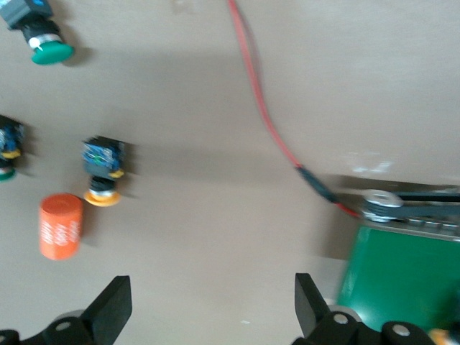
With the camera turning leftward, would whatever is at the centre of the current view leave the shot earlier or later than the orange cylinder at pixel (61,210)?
earlier
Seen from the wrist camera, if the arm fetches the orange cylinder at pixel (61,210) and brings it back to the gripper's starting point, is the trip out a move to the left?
yes
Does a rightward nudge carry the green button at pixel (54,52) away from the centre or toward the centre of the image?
toward the centre
